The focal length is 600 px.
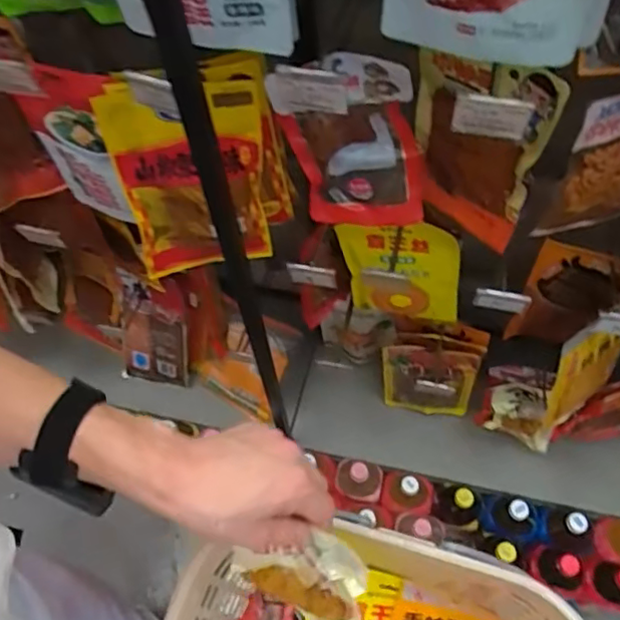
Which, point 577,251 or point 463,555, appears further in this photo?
point 577,251

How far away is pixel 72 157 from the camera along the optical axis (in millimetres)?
757

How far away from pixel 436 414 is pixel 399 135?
2.301 feet

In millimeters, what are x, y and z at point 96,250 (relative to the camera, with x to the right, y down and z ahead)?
(-423, -118, 1196)

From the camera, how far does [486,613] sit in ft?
2.249

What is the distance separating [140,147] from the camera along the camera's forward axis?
69.2 centimetres

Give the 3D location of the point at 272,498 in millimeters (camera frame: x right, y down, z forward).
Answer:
(-24, 122, 390)

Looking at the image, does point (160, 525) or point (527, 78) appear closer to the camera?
point (527, 78)

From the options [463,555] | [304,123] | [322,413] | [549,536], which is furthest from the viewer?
[322,413]

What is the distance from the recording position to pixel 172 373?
1275 mm

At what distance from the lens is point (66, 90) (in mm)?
661

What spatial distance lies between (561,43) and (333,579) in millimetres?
469

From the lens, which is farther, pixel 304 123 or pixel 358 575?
pixel 304 123

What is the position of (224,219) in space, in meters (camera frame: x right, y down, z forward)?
(-0.164, -0.174, 1.154)

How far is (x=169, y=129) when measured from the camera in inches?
25.98

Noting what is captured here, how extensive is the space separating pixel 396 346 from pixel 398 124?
47.0 cm

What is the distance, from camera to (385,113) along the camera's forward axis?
0.654 metres

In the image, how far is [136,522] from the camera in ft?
4.134

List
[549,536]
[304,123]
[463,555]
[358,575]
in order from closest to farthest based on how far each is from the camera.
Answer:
[358,575] < [463,555] < [304,123] < [549,536]

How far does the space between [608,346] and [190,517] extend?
0.626 m

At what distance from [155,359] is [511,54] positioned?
964 mm

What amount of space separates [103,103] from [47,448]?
1.287 ft

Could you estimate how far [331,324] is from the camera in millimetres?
1215
